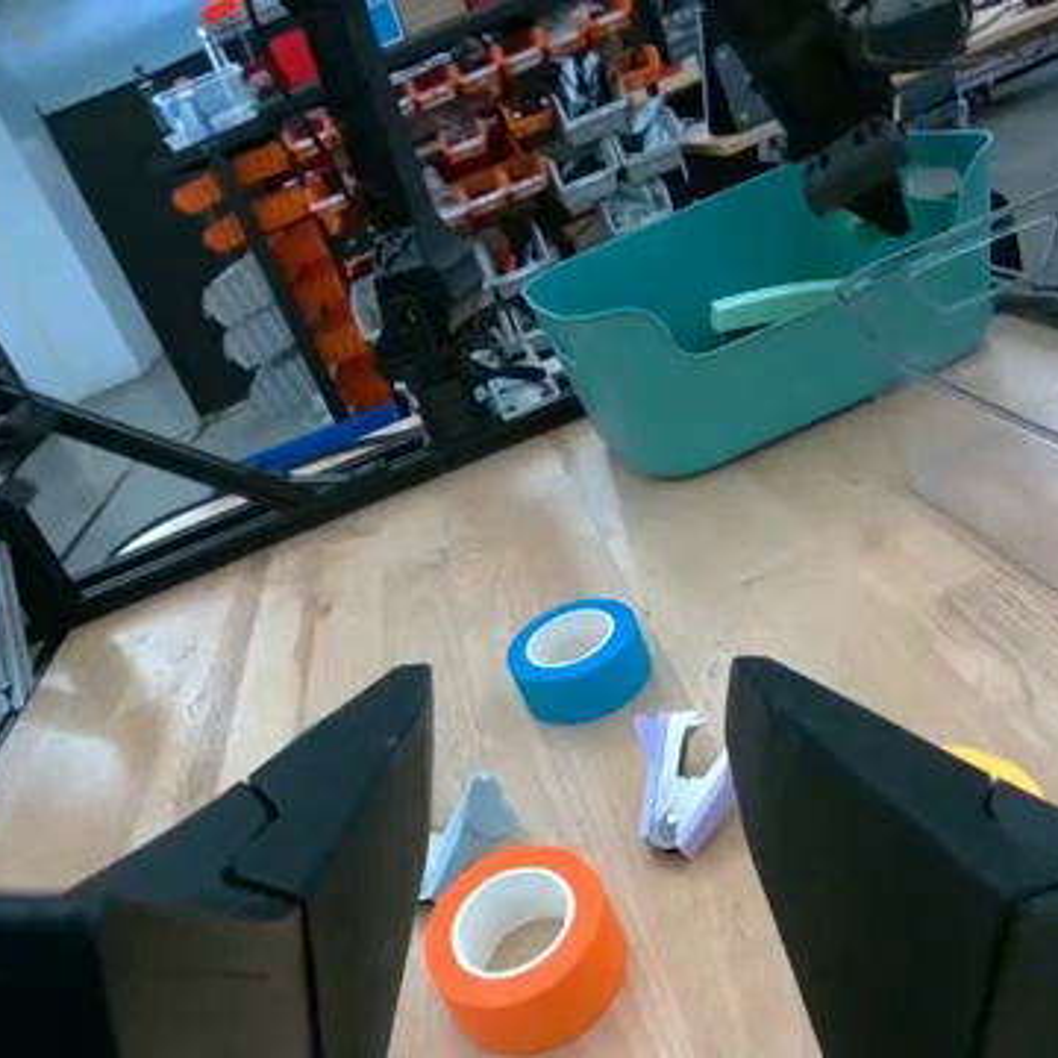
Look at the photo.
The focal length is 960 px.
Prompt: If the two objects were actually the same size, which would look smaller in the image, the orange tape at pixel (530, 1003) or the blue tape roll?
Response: The blue tape roll

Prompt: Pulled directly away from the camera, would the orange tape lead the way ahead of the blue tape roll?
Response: No

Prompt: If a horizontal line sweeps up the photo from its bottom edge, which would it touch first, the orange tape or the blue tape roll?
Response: The orange tape

